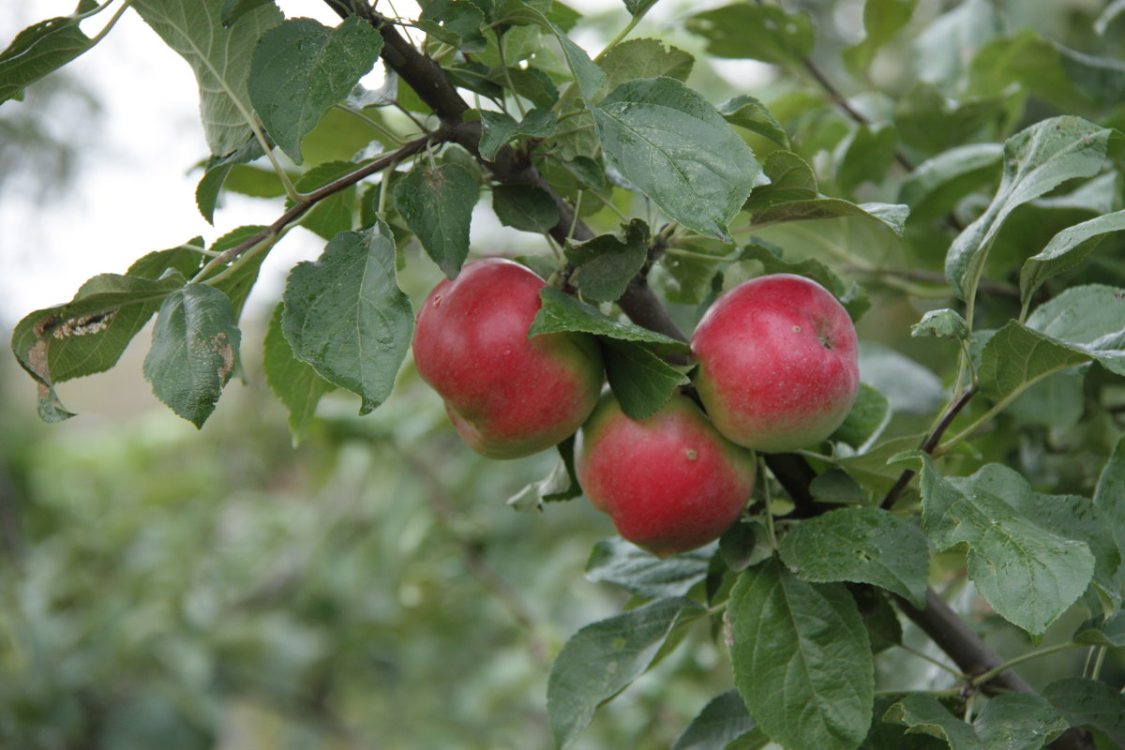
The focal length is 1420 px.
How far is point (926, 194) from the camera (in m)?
0.72
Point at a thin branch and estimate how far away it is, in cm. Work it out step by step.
Location: (316, 199)
Opposite edges: (192, 280), (440, 131)
Size in pixels = √((440 - 192)² + (280 - 131)²) = 289 px
Actual size ≈ 10.8 cm
Depth = focal length · actual size / size in pixels = 1420 · 10.8 / 289 = 53.1 cm
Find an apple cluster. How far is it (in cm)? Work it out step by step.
Location: (657, 453)
Opposite edges: (417, 369), (846, 412)
Size in pixels = √((846 - 417)² + (412 - 369)²) = 431 px
Actual size ≈ 16.4 cm
Depth = focal length · actual size / size in pixels = 1420 · 16.4 / 431 = 54.0 cm
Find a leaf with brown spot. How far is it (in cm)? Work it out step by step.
Location: (192, 351)
Opposite edges: (184, 417), (202, 283)
Size in pixels = √((202 - 184)² + (417 - 283)²) = 135 px
Actual size ≈ 4.6 cm
Depth = focal length · actual size / size in pixels = 1420 · 4.6 / 135 = 48.4 cm
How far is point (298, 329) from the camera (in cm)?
48.4
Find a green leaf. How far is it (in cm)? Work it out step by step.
Location: (351, 315)
Opposite edges: (344, 232), (360, 412)
Size in pixels = √((360 - 344)² + (412 - 232)²) = 181 px
Actual size ≈ 6.2 cm
Depth = focal length · actual size / size in pixels = 1420 · 6.2 / 181 = 48.6 cm
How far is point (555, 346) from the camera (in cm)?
53.3
